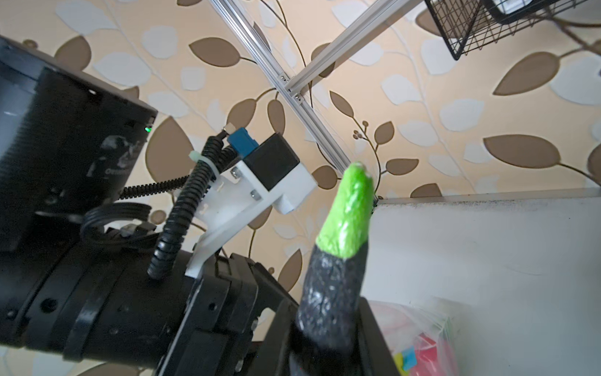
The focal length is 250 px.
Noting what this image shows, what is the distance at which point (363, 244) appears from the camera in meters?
0.071

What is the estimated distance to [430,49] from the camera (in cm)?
39.0

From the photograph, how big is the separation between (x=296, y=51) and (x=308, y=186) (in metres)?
0.523

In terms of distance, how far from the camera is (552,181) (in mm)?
408

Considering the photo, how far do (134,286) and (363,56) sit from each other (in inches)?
19.93

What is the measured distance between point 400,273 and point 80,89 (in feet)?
1.824

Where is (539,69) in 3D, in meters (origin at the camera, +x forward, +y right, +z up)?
(0.317, 0.349, 0.161)

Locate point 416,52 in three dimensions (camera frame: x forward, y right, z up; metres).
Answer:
(0.410, 0.209, 0.227)

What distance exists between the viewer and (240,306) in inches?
4.89

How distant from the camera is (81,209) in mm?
123

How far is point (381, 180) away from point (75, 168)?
699 millimetres

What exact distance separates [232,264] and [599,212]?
1.714 feet

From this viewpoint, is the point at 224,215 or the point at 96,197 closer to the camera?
the point at 96,197

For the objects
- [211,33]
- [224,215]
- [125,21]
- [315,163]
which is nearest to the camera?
[224,215]

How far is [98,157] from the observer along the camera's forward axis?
0.120 meters

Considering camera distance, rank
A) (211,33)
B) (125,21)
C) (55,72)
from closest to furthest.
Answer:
(55,72) < (125,21) < (211,33)

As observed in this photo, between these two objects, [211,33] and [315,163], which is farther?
[315,163]

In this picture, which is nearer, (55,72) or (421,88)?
(55,72)

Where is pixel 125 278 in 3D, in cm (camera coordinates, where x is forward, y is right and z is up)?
(13.0, -8.4, -4.0)

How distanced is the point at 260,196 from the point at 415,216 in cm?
55.0

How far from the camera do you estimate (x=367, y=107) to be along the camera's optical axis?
563mm

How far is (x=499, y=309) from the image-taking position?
1.149 ft

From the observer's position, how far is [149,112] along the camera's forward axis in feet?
0.432
